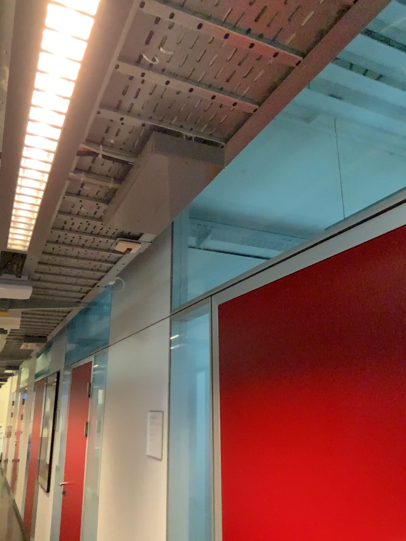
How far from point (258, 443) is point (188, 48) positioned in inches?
44.5

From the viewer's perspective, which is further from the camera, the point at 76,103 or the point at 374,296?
the point at 374,296

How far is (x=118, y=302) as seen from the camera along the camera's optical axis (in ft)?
10.6

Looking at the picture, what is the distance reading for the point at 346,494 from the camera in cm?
105

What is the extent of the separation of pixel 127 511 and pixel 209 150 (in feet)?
7.16

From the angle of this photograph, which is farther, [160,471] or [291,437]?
[160,471]

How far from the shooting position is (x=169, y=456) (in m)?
2.04

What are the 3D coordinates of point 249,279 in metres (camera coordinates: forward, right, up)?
(1.58, 0.17, -0.05)

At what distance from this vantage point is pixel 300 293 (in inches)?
51.8

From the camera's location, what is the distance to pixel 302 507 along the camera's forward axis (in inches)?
46.5

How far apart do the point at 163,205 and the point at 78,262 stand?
33.5 inches

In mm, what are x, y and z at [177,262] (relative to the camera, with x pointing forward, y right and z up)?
(2342, -127, 14)

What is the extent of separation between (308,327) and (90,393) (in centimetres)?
325

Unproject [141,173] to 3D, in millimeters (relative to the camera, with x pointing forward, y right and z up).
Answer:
(1096, -147, 222)

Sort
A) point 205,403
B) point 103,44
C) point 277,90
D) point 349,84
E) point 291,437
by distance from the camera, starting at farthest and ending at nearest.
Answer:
point 349,84, point 205,403, point 291,437, point 277,90, point 103,44

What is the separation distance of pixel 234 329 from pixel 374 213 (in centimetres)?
73

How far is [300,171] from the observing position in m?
2.89

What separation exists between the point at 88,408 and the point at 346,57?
11.4ft

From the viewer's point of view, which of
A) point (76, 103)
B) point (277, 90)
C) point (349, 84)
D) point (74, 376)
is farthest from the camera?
point (74, 376)

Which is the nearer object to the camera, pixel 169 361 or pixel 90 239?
pixel 90 239

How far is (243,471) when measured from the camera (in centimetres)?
146

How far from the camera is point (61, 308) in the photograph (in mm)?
2832

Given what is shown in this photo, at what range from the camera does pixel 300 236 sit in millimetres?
3496
